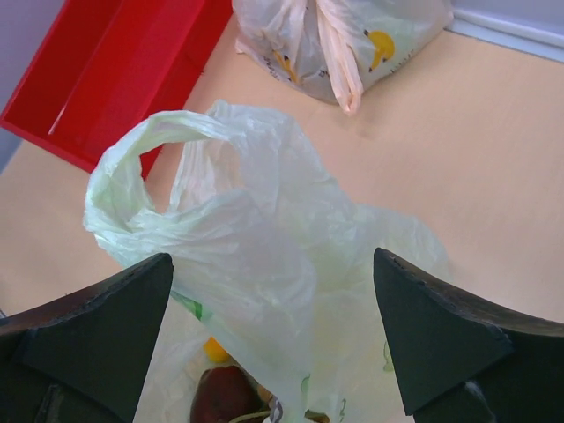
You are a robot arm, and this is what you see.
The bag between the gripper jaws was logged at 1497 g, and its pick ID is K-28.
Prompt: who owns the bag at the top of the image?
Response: can't tell from the photo

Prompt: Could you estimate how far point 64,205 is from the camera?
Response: 0.592 m

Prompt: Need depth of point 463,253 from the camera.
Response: 0.383 m

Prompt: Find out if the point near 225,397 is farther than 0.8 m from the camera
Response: no

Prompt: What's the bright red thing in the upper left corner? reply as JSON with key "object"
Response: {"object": "open red box or tray"}

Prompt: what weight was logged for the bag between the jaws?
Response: 1497 g

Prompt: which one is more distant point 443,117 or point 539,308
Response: point 443,117

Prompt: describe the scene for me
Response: Two dark gripper jaws reach in from the bottom corners around a thin, pale translucent plastic bag on a light tan surface, with a dark red rounded item and something orange showing in it. Another plastic bag with yellow-orange print sits at the top, and an open red box is at the top left.

